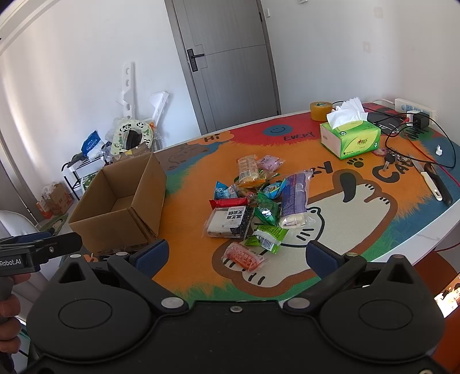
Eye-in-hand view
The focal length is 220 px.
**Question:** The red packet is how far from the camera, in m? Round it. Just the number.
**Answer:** 0.29

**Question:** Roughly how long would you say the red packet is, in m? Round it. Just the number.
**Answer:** 0.05

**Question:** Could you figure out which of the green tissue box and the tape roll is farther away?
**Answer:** tape roll

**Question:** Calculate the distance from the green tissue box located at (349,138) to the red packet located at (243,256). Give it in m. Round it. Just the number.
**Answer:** 0.34

